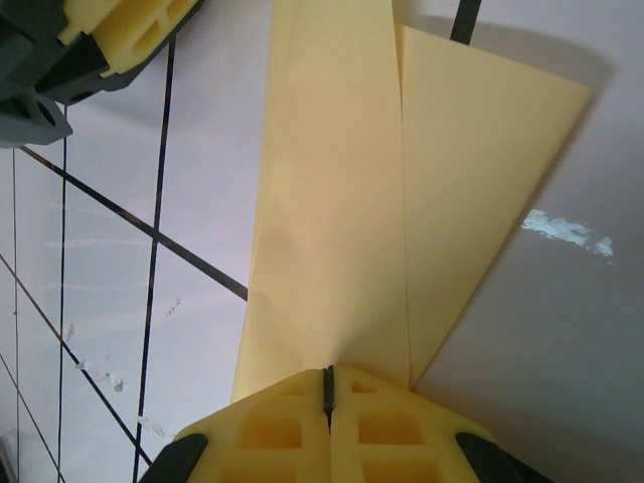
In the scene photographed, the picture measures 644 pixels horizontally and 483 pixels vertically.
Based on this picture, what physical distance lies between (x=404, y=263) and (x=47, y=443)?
32.0 cm

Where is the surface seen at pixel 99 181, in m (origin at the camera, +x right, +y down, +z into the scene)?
(-0.101, -0.029, 0.179)

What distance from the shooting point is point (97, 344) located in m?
0.20

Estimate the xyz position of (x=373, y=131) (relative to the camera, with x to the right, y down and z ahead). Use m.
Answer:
(0.011, -0.023, 0.080)

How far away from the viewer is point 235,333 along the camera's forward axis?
0.12 metres

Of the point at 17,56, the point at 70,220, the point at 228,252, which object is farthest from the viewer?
the point at 70,220

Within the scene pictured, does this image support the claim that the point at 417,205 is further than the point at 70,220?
No

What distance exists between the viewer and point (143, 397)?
0.17 meters

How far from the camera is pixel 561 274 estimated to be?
6.3 cm

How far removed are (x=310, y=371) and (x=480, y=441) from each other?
3.9cm

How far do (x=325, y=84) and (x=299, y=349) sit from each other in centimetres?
6.5

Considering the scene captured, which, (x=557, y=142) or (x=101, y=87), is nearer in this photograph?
(x=557, y=142)

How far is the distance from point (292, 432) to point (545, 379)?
0.04 meters

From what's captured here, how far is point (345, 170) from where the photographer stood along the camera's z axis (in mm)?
86

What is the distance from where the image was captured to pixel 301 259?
100 mm

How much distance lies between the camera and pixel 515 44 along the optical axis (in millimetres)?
65

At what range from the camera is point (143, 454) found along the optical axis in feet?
0.57

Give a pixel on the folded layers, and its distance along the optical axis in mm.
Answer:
[332, 201], 90 mm
